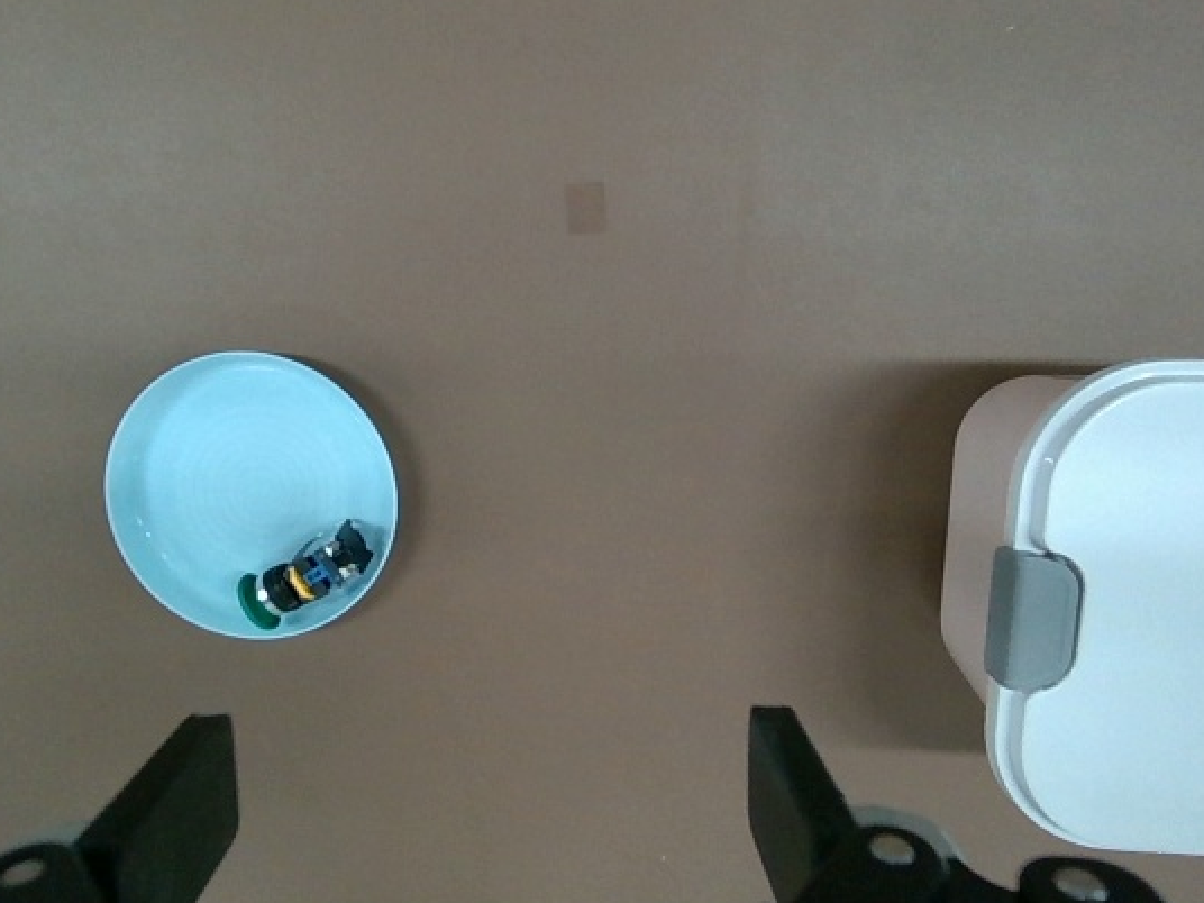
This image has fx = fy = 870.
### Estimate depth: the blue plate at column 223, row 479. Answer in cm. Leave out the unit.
55.7

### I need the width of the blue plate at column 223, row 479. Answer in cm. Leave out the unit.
18.6

